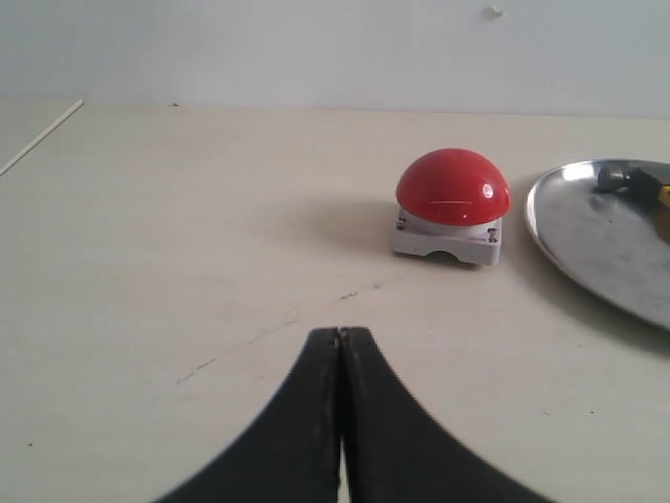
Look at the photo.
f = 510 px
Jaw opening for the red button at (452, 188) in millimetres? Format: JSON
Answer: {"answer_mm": 77}
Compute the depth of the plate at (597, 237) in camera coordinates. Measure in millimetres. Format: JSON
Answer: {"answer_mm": 434}
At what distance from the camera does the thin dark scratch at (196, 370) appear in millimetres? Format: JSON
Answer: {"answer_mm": 322}
